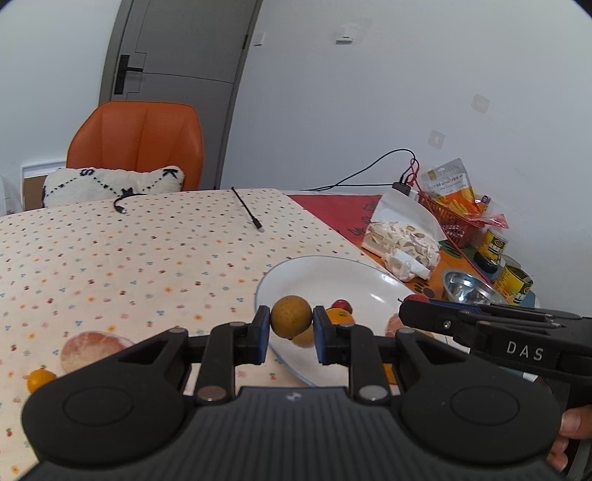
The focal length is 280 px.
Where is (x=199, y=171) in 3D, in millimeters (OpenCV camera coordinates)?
(-278, -226, 765)

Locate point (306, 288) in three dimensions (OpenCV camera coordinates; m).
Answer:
(0.015, 0.047, 0.309)

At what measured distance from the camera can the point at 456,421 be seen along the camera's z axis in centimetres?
4.3

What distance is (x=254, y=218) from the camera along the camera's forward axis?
0.44 metres

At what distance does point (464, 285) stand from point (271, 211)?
371 mm

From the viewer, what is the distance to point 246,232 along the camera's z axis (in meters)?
0.43

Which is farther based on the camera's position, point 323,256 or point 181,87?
point 181,87

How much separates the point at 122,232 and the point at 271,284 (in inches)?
9.33

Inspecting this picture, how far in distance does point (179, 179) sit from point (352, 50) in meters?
0.85

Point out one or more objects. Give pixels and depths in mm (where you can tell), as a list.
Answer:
- small orange fruit [40, 378]
- orange chair [137, 144]: 745 mm
- steel bowl [466, 287]: 376 mm
- red basket [455, 218]: 634 mm
- small brown-yellow round fruit [291, 316]: 144 mm
- white plate [322, 274]: 326 mm

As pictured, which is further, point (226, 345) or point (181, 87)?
point (181, 87)

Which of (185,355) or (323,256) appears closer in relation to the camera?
(185,355)

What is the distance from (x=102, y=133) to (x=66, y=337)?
2.552 feet

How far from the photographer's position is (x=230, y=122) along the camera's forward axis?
5.463 feet

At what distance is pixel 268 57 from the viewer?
129.3cm

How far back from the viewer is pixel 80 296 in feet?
0.72

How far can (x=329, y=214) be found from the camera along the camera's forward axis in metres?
0.59

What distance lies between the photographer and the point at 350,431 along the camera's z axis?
47 millimetres
